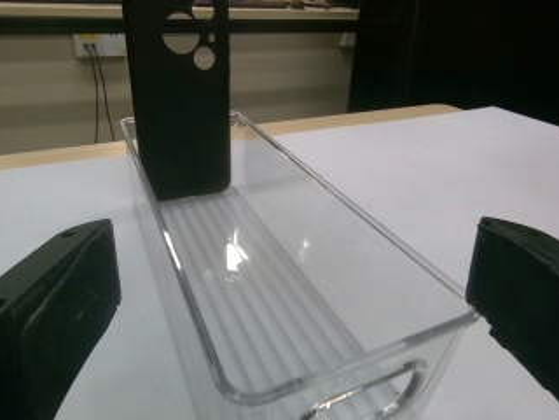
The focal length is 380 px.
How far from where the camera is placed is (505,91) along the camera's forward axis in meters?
1.195

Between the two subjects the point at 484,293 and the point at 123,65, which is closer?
the point at 484,293

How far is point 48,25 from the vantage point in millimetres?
890

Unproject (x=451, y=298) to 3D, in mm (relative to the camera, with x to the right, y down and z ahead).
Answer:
(67, 34, 152)

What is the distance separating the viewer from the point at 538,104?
1.111 metres

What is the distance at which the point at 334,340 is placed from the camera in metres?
0.217

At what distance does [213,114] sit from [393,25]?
131.6cm

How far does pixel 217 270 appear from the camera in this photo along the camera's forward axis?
264 millimetres

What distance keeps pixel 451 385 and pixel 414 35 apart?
5.008 ft

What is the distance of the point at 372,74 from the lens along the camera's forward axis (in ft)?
4.854

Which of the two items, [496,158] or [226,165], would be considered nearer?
[226,165]

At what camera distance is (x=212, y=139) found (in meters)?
0.325

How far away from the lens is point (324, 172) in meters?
0.412

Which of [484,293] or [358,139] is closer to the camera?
[484,293]

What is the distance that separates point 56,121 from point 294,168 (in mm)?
1377

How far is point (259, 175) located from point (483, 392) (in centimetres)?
20.1

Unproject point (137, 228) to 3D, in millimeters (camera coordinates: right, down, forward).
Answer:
(-115, 15, 299)

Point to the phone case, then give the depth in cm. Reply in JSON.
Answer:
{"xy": [175, 97], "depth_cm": 29.6}
